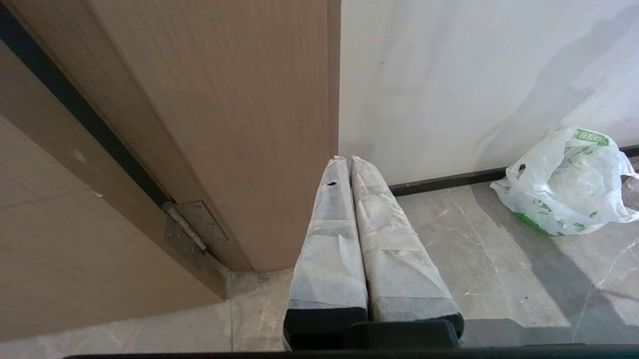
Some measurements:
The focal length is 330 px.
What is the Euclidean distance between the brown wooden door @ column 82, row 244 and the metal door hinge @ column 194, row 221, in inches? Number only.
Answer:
6.6
